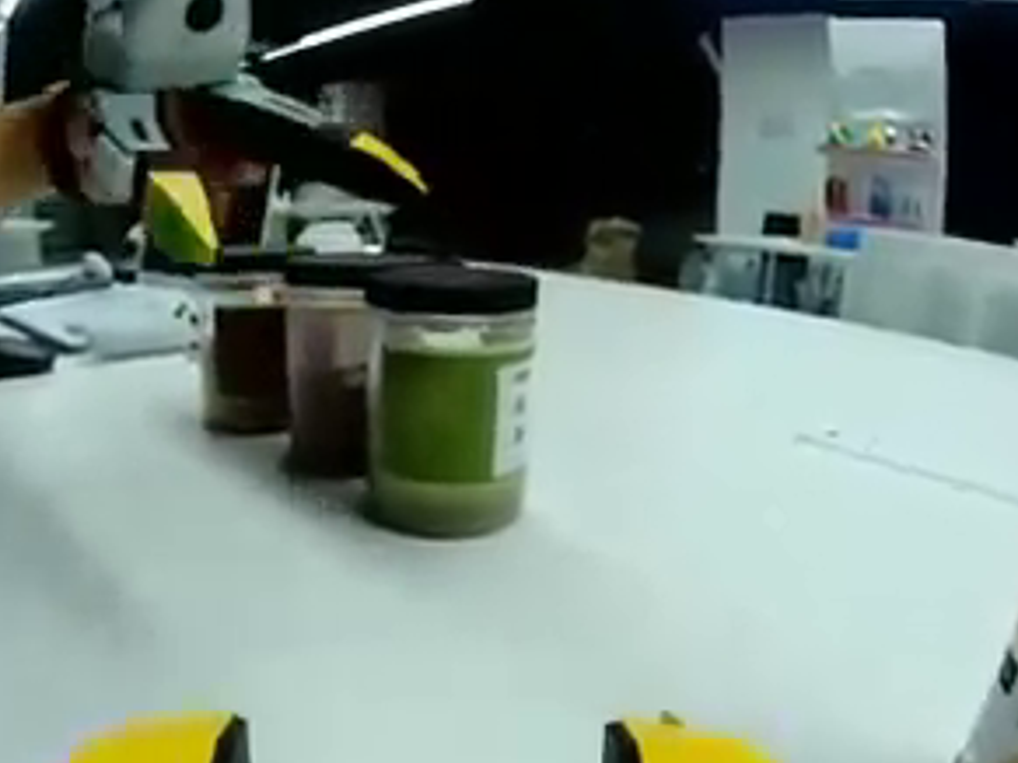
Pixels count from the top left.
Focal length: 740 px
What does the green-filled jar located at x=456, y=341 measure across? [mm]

approx. 72 mm

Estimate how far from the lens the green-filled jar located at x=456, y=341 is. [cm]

approx. 32.7 cm

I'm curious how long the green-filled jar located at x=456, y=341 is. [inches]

approx. 4.9 in

